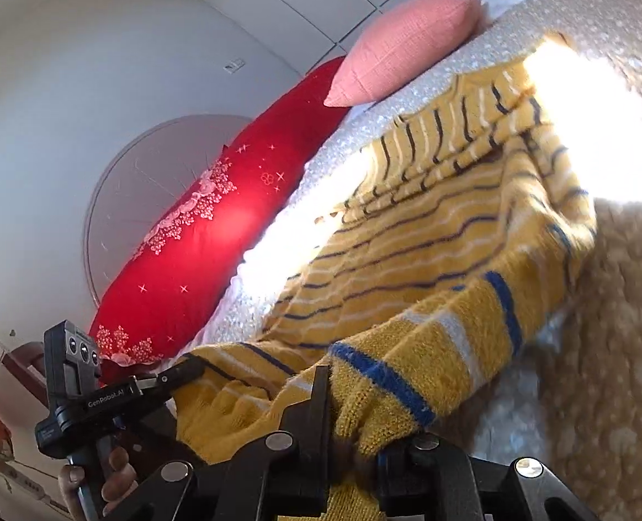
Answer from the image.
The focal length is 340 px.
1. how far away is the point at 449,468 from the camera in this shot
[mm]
61 millimeters
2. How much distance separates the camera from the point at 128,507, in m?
0.05 meters
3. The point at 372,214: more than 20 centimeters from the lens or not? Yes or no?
Yes
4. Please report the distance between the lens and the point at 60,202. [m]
1.27 meters
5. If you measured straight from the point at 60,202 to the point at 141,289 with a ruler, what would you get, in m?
1.08 meters
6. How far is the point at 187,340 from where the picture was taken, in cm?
78 centimeters
